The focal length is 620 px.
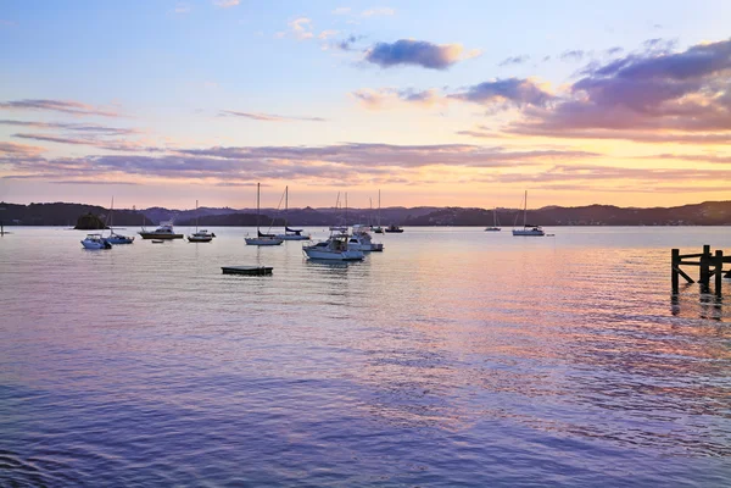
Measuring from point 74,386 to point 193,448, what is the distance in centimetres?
797

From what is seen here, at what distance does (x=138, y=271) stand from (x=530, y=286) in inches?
1796

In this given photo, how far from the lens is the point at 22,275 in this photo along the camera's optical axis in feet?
227

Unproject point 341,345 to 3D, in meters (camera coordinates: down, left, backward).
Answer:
(4.57, 1.07, -28.03)

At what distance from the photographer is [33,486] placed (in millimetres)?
12414

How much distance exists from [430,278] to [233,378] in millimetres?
47276

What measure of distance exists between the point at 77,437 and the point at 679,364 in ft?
70.8

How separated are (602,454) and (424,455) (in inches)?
164

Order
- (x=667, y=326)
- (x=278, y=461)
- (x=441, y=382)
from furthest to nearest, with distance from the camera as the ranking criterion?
(x=667, y=326), (x=441, y=382), (x=278, y=461)

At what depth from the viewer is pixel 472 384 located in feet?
69.7

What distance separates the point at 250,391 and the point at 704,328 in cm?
2606

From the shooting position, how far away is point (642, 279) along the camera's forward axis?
64750mm

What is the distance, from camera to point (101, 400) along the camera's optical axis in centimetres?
1884

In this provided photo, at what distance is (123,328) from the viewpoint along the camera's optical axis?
107 feet

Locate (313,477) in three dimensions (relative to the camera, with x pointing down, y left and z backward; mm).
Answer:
(4898, 1087, -13086)

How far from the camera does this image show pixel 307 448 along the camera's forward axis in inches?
587

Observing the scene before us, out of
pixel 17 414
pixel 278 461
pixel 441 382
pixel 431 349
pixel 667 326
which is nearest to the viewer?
pixel 278 461

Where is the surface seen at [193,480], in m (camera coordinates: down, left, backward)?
(4.86, 3.56, -12.86)

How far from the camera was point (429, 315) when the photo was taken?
38719mm

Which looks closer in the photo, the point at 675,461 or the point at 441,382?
the point at 675,461

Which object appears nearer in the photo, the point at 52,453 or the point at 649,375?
the point at 52,453

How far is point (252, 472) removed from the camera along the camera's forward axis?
13.3 meters

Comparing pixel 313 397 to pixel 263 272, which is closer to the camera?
pixel 313 397
